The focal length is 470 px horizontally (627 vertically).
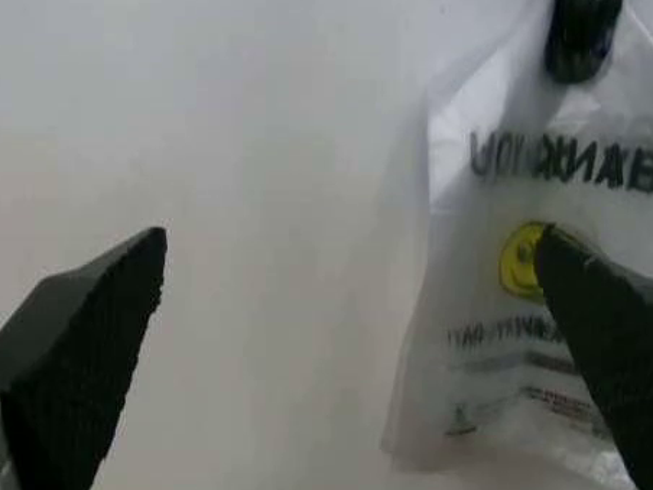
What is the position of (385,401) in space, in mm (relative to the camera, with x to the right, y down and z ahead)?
(70, 140, 568)

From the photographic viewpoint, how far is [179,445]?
0.592m

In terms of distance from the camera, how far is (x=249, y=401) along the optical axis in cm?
57.4

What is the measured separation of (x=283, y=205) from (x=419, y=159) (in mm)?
151

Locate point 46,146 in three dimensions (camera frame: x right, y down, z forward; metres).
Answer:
(-0.313, -0.083, 0.513)

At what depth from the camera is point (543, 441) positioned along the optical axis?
0.536 meters

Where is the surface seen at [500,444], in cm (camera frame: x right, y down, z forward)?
(19.1, 16.4, 52.1)

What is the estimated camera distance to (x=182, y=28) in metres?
0.481

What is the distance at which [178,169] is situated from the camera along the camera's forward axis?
1.685ft

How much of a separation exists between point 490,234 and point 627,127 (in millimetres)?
148

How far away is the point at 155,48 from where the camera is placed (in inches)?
19.14

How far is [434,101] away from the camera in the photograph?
1.491 ft

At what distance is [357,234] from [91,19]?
0.331 m

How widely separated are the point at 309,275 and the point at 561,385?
0.288 meters

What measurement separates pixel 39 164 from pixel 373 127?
1.230 ft

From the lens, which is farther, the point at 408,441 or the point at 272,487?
the point at 272,487

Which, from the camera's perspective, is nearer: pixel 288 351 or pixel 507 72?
pixel 507 72

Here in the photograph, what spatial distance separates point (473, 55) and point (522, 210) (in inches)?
5.04

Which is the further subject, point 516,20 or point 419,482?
point 419,482

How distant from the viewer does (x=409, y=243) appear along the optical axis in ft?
1.722

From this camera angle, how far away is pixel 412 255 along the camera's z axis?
0.527 metres
